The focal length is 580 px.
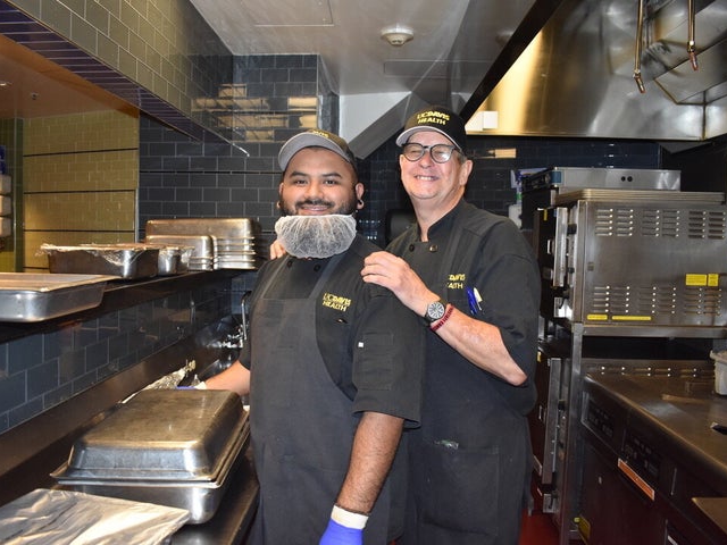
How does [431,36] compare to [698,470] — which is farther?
[431,36]

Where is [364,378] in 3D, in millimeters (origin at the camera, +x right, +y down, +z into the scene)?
(1, 250, 1362)

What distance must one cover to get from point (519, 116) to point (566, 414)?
70.5 inches

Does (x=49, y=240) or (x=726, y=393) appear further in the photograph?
(x=49, y=240)

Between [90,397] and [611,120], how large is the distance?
338cm

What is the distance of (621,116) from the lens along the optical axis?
12.3ft

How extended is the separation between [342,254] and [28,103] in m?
5.30

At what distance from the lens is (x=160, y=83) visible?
2.62 metres

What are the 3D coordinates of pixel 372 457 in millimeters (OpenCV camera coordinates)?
(19, 427, 1337)

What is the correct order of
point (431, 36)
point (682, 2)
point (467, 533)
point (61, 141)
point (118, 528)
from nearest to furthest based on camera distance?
point (118, 528), point (467, 533), point (682, 2), point (431, 36), point (61, 141)

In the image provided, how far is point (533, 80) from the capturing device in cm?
295

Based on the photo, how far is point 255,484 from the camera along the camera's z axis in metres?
1.54

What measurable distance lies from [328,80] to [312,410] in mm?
3654

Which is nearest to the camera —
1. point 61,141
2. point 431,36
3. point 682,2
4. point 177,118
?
point 682,2

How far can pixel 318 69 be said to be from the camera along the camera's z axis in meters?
4.05

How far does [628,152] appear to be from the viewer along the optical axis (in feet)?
17.8

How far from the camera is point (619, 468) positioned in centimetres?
262

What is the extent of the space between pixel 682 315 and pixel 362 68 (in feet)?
9.19

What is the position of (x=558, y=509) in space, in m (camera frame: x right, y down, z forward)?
(1.13, 1.38, 3.39)

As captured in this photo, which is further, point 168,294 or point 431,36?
point 431,36

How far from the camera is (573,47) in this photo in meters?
2.62

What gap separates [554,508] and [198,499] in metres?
2.77

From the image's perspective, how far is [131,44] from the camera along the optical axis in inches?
90.3
